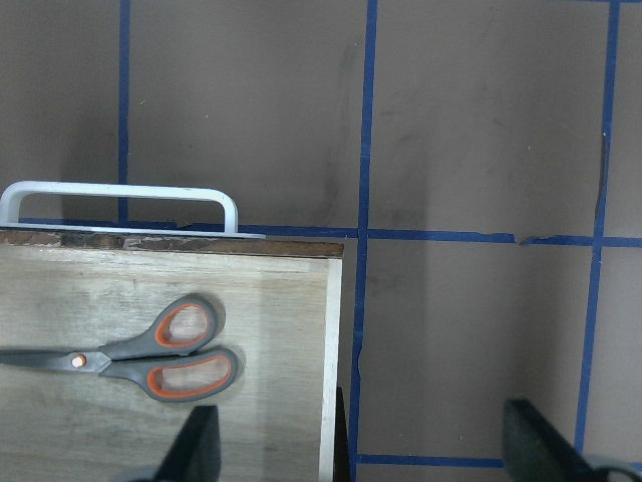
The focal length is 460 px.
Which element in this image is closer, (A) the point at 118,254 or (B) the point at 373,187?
(A) the point at 118,254

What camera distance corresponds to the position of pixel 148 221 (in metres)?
0.474

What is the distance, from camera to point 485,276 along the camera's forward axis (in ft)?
1.558

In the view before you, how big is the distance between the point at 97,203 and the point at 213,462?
1.326ft

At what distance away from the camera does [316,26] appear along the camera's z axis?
0.457m

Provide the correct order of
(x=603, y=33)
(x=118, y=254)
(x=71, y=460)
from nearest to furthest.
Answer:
(x=118, y=254) < (x=71, y=460) < (x=603, y=33)

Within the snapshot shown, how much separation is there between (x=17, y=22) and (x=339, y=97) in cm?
33.0

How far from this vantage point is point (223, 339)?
36.3 cm

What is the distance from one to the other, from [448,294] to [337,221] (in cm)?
13.7

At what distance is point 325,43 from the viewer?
18.05 inches

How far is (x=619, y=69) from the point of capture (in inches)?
18.02

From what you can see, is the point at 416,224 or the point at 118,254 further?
the point at 416,224

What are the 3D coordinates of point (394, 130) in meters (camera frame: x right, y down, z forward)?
(0.068, -0.108, 0.464)

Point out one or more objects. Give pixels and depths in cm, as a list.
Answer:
- scissors [151, 363]: 35.7 cm

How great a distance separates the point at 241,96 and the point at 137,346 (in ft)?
0.838

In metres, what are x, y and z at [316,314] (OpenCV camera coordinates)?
(-0.008, 0.060, 0.363)

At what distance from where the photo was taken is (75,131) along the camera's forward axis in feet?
1.531

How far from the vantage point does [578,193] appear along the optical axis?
0.467 metres
